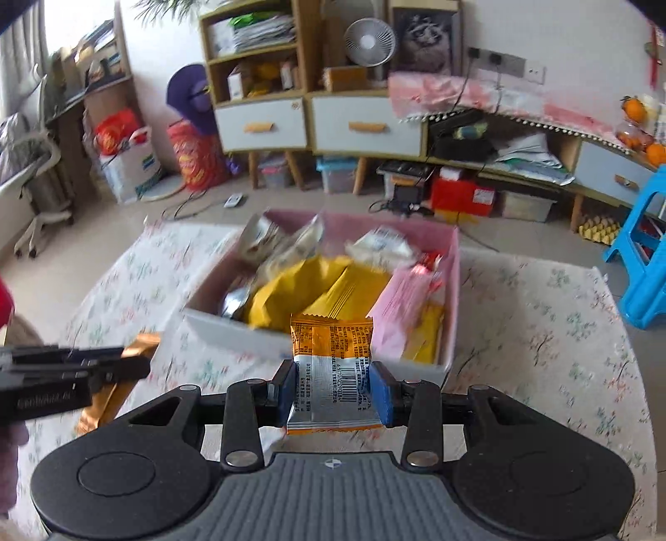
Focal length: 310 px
Tell me the distance from the camera to the point at x=513, y=75. (in inches)
Answer: 31.6 in
What is the depth value of the point at x=416, y=84? (in inches)
Answer: 31.2 in
Give me the range from the camera to the point at x=433, y=463. (in inches)
Answer: 2.1 in
what's the gap in depth from the point at x=406, y=128 to the point at x=89, y=192
(in inches)
Answer: 28.2 in
For the log: distance between the point at x=433, y=463 and the point at x=513, y=75? (in inches)
Answer: 51.9 in
Please tell me the depth of the point at x=213, y=351 as seen from the camera. (in inches)
Answer: 12.0 in
Estimate the distance between the camera and the point at x=225, y=214. (in inches)
Answer: 44.7 in
